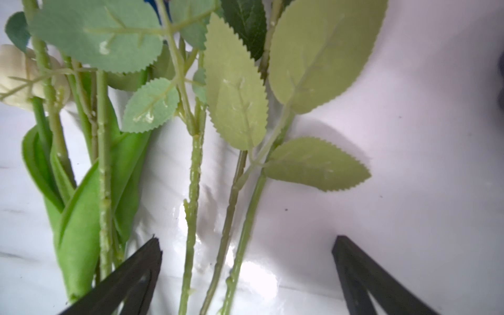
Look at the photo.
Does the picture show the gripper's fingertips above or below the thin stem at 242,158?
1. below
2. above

1

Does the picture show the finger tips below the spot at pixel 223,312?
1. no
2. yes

1

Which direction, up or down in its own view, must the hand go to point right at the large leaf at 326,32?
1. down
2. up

2

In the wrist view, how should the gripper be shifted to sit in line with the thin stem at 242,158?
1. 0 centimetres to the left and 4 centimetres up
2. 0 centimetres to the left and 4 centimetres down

1

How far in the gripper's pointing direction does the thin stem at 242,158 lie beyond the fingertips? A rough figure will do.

3 centimetres

